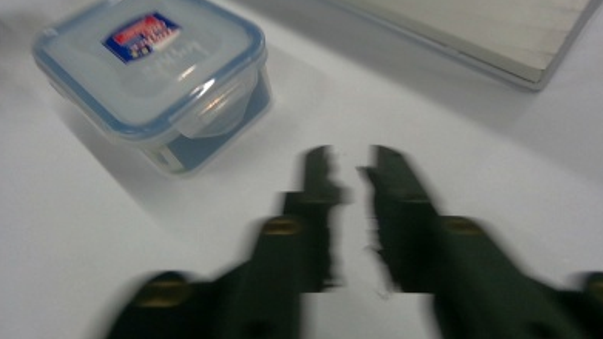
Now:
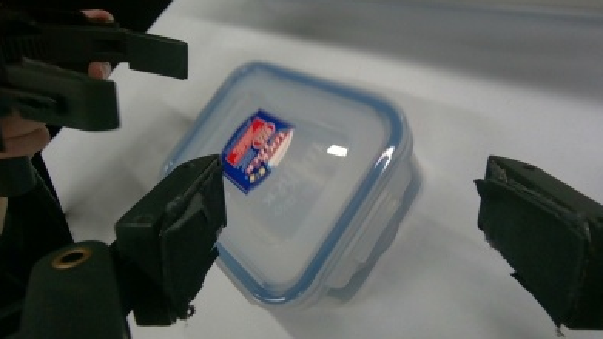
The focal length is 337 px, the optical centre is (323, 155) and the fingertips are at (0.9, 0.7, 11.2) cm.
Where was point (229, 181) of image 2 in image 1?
[111, 52]
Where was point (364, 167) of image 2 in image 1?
[227, 60]
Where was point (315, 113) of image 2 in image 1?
[201, 22]
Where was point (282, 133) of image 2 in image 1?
[170, 30]
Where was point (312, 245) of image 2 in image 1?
[170, 101]
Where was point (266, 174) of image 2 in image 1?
[147, 53]
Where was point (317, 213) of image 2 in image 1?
[181, 83]
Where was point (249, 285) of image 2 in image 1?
[107, 119]
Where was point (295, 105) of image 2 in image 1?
[186, 15]
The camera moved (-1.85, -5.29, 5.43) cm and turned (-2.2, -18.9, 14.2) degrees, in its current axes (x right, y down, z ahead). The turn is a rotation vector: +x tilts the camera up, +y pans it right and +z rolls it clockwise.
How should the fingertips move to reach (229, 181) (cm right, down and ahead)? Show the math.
In image 1: (111, 52)
Lens distortion: small
Without the rotation = (111, 52) rotated by (2.2, 18.9, -14.2) degrees = (225, 89)
Disparity in y = 89 - 181 = -92 px
Pixels from centre = 89 - 155 = -66 px
Depth = (focal length × move down - pixels from centre × move ahead) / disparity = (337 × (-5.29) - (-66) × 5.43) / (-92) = (-1782.73 - (-358.38)) / (-92) = -1424.35 / (-92) = 15.5 cm
Right of the camera = (x - centre x) × depth / focal length = (229 - 323) × 15.5 / 337 = -4.3 cm
Down from the camera = (y - centre y) × depth / focal length = (181 - 155) × 15.5 / 337 = 1.2 cm
From the fingertips = (right, down, depth) - fingertips = (-4.3, 1.2, 15.5) - (0.9, 0.7, 11.2) = (-5.2, 0.5, 4.3) cm
Between the fingers? no
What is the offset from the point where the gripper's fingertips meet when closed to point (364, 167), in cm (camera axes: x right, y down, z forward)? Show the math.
In image 1: (227, 60)
Lens distortion: small
Without the rotation = (227, 60) rotated by (2.2, 18.9, -14.2) degrees = (318, 63)
Disparity in y = 63 - 167 = -104 px
Pixels from centre = 63 - 155 = -92 px
Depth = (focal length × move down - pixels from centre × move ahead) / disparity = (337 × (-5.29) - (-92) × 5.43) / (-104) = (-1782.73 - (-499.56)) / (-104) = -1283.17 / (-104) = 12.3 cm
Right of the camera = (x - centre x) × depth / focal length = (364 - 323) × 12.3 / 337 = 1.5 cm
Down from the camera = (y - centre y) × depth / focal length = (167 - 155) × 12.3 / 337 = 0.4 cm
From the fingertips = (right, down, depth) - fingertips = (1.5, 0.4, 12.3) - (0.9, 0.7, 11.2) = (0.6, -0.3, 1.1) cm
Between the fingers? maybe
